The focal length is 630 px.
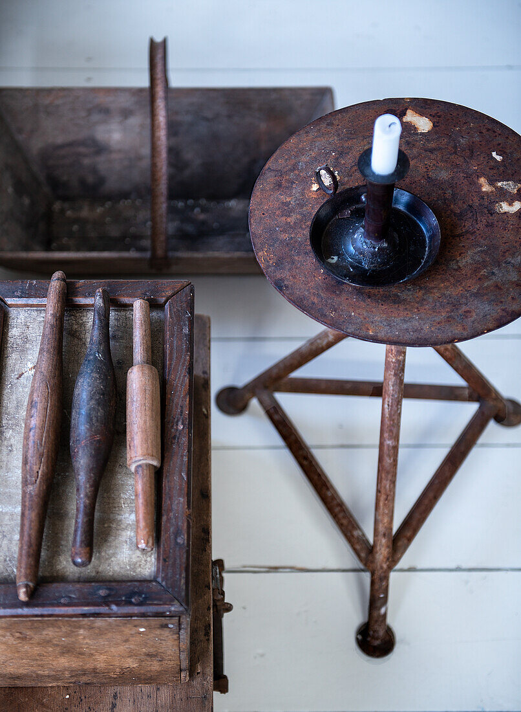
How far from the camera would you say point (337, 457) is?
1.58 metres

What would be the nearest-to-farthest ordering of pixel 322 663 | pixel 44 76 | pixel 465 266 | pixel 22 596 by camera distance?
pixel 22 596
pixel 465 266
pixel 322 663
pixel 44 76

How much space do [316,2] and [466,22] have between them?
1.83 feet

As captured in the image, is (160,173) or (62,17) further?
(62,17)

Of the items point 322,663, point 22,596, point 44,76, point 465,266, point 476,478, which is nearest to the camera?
point 22,596

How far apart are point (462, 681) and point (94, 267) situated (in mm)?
1260

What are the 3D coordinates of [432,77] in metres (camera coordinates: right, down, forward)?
(0.60, -0.96, 2.17)

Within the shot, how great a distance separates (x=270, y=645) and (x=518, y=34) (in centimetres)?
222

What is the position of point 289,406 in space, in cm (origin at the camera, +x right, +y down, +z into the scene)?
(8, 13, 165)

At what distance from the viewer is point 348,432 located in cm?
162

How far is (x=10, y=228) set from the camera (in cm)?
168

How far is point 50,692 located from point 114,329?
56 cm

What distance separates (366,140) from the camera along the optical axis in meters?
1.10

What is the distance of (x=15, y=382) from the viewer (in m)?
0.94

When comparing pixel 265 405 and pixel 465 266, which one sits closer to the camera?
pixel 465 266

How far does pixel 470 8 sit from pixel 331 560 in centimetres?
207

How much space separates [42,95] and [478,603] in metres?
1.73

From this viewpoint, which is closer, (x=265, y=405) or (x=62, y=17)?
(x=265, y=405)

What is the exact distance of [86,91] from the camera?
1775mm

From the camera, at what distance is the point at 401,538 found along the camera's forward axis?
51.7 inches

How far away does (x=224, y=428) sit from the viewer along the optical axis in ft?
5.31

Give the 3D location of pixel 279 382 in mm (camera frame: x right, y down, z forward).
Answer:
(46, 63, 1499)

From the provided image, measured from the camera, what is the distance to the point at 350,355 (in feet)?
5.72
